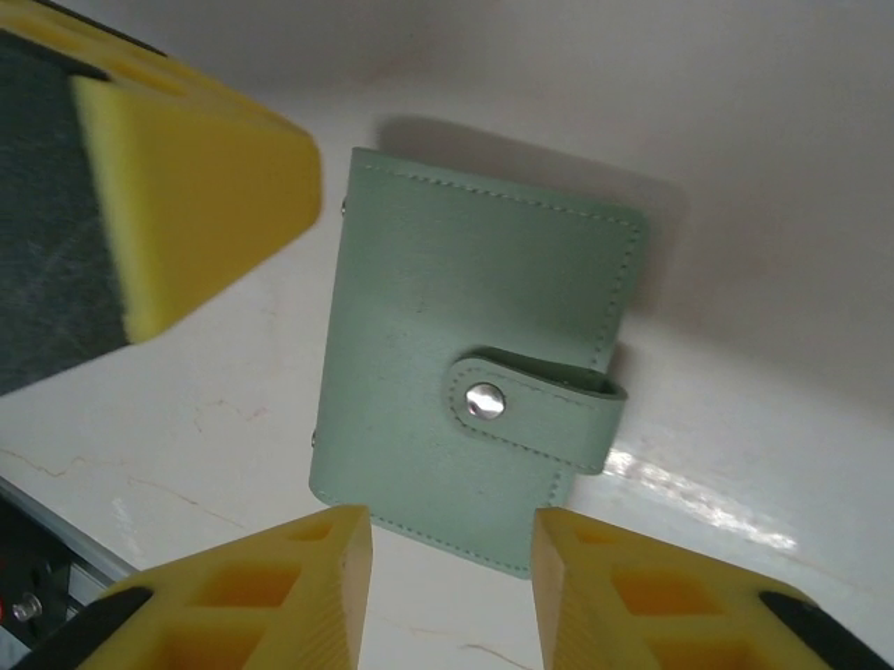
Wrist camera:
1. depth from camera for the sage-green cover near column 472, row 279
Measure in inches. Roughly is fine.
The depth is 5 in.
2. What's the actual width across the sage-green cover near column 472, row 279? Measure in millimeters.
About 77 mm.
